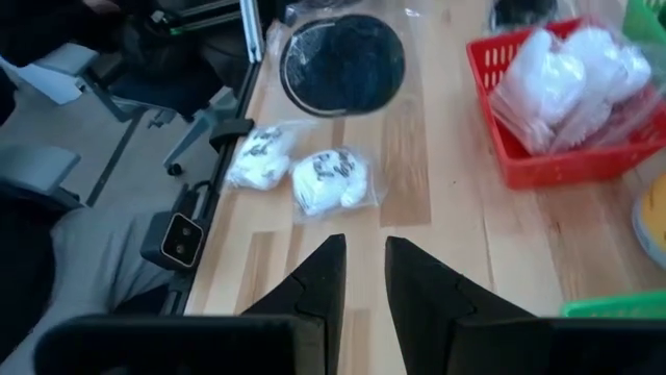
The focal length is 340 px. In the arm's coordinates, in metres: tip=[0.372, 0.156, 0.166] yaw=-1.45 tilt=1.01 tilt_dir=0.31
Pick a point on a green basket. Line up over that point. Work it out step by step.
Green basket: at (643, 305)
Where the gripper would land: (416, 350)
Offset right in the picture ≈ 0.128 m
Offset up in the picture ≈ 0.007 m
Picture right, in the arm's axes = (cos(yaw), sin(yaw)) = (cos(-1.45), sin(-1.45)) = (0.121, -0.993)
Picture up, in the arm's axes = (-sin(yaw), cos(yaw)) = (0.993, 0.121)
Move = offset right · picture right + offset up · picture up = 0.128 · (0.121, -0.993) + 0.007 · (0.993, 0.121) = (0.022, -0.126) m
Goal = tip + move = (0.372, 0.156) + (0.022, -0.126) = (0.394, 0.030) m
Length of the move = √(0.022² + (-0.126)²) = 0.128 m
Lined up already (within 0.02 m)? 0.128 ≥ 0.02, so no
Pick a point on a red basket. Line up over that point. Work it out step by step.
Red basket: at (597, 165)
Where the gripper would land: (416, 350)
Offset right in the picture ≈ 0.154 m
Offset up in the picture ≈ 0.113 m
Picture right, in the arm's axes = (cos(yaw), sin(yaw)) = (cos(-1.45), sin(-1.45)) = (0.121, -0.993)
Picture up, in the arm's axes = (-sin(yaw), cos(yaw)) = (0.993, 0.121)
Move = offset right · picture right + offset up · picture up = 0.154 · (0.121, -0.993) + 0.113 · (0.993, 0.121) = (0.131, -0.139) m
Goal = tip + move = (0.372, 0.156) + (0.131, -0.139) = (0.503, 0.017) m
Length of the move = √(0.131² + (-0.139)²) = 0.191 m
Lined up already (within 0.02 m)? 0.191 ≥ 0.02, so no
